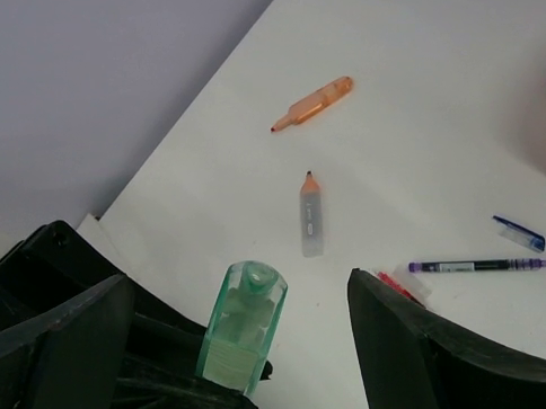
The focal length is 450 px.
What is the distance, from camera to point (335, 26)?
604 millimetres

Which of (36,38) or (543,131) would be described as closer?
(543,131)

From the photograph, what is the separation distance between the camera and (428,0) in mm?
549

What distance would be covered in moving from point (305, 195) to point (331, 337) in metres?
0.163

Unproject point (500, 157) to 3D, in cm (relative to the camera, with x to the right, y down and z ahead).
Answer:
(21.9, -4.5, 43.9)

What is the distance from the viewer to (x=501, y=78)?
1.535 feet

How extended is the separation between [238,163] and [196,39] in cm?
21.6

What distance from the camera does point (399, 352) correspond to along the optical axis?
96mm

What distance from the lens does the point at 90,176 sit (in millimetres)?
682

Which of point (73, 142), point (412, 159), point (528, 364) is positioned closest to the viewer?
point (528, 364)

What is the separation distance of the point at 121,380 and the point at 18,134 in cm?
51.9

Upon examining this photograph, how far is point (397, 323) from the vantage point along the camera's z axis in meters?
0.098

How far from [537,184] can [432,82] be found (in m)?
0.160

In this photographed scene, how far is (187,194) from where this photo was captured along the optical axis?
622mm

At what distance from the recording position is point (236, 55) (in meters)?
0.679

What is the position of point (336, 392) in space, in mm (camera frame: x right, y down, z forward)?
(62, 183, 427)

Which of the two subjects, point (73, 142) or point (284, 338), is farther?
point (73, 142)

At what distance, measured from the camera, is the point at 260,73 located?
0.639 m

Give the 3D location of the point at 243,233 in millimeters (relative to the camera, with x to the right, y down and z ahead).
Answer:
(-37, 37, 551)

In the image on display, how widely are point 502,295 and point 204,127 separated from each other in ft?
1.454

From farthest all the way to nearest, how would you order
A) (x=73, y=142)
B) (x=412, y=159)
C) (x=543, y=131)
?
1. (x=73, y=142)
2. (x=412, y=159)
3. (x=543, y=131)

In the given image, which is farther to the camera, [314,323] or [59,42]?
[59,42]

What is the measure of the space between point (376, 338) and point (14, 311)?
14.4cm
